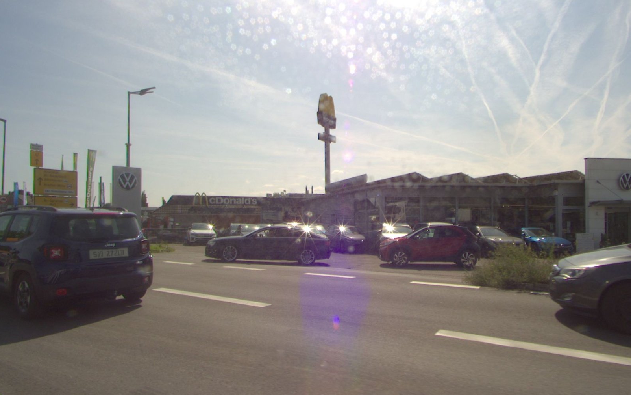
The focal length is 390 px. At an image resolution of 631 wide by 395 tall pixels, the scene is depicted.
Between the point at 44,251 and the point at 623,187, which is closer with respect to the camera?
the point at 44,251

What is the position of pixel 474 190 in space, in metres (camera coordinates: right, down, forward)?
(9.69, -0.37, 22.95)

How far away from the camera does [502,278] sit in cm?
746

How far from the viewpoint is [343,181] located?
1104 inches

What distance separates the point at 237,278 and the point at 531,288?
21.2ft

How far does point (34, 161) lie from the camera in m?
23.4

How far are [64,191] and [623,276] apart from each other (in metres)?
27.6

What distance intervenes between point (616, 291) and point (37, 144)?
2772cm

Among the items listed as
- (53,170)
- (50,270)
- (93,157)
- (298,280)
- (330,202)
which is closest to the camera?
(50,270)

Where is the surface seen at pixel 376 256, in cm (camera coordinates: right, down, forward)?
(299, 278, 1860)

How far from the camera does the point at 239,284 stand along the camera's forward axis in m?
8.68

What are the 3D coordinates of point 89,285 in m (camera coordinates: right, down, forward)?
(-3.19, 1.19, 5.62)

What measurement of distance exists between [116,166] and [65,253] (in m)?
16.0

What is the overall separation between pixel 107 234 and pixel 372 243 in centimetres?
1569

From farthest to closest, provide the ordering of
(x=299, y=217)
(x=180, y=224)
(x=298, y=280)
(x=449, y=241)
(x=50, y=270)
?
(x=180, y=224)
(x=299, y=217)
(x=449, y=241)
(x=298, y=280)
(x=50, y=270)

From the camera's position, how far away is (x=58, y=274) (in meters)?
5.53

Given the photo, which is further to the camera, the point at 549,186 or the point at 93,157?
the point at 93,157

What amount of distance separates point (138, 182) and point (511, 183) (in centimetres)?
2224

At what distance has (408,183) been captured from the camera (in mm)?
21078

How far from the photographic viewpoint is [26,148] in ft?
76.1

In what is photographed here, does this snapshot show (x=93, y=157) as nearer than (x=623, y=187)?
No

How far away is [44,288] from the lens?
18.4 feet

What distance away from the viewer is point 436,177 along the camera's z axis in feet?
82.0
